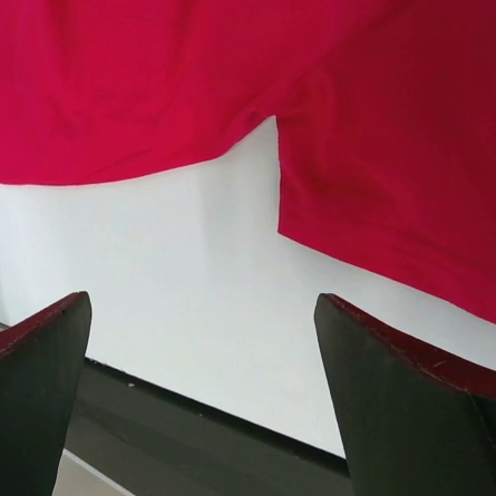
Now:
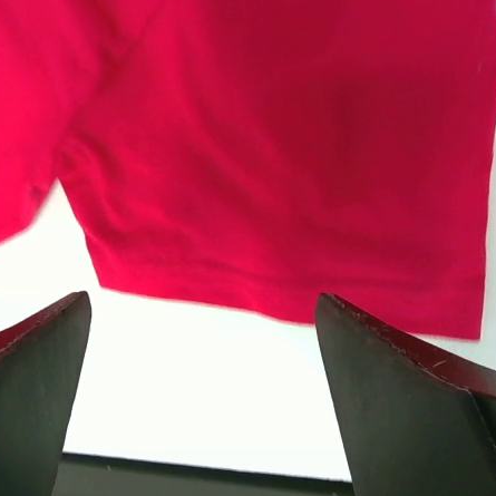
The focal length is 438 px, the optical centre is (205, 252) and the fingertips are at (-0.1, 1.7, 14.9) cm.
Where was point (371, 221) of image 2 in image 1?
out of view
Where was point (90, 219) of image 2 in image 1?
[295, 161]
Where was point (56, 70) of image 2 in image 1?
[325, 1]
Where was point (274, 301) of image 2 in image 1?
[480, 295]
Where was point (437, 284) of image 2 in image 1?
out of view
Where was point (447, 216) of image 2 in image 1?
out of view
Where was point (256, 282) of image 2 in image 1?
[468, 269]
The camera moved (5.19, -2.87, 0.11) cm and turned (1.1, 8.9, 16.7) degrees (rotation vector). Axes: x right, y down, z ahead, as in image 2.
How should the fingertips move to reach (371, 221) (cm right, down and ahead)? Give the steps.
Match in image 1: out of view, so can't triangulate
Depth by eye ≈ 15.5 cm
Right of the camera = (x − centre x) × depth ÷ focal length = (371 − 205) × 15.5 ÷ 438 = 5.9 cm
Down from the camera = (y − centre y) × depth ÷ focal length = (221 − 252) × 15.5 ÷ 438 = -1.1 cm
From the fingertips = (right, down, depth) − fingertips = (5.9, -1.1, 15.5) − (-0.1, 1.7, 14.9) = (6.0, -2.8, 0.6) cm
Between the fingers? no
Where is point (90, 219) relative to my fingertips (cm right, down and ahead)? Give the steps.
Match in image 1: (295, 161)
Lens distortion: small
Corrected for the turn = (295, 161) rotated by (-1.1, -8.9, -16.7) degrees = (198, 159)
Parallax in x = 198 − 90 = 108 px
Pixels from centre = 198 − 205 = -7 px
Depth = (focal length × move right − pixels from centre × move ahead) ÷ parallax = (438 × 5.19 − (-7) × 0.11) ÷ 108 = (2273.22 − (-0.77)) ÷ 108 = 2273.99 ÷ 108 = 21.1 cm
Right of the camera = (x − centre x) × depth ÷ focal length = (90 − 205) × 21.1 ÷ 438 = -5.5 cm
Down from the camera = (y − centre y) × depth ÷ focal length = (219 − 252) × 21.1 ÷ 438 = -1.6 cm
From the fingertips = (right, down, depth) − fingertips = (-5.5, -1.6, 21.1) − (-0.1, 1.7, 14.9) = (-5.4, -3.3, 6.2) cm
Between the fingers? no
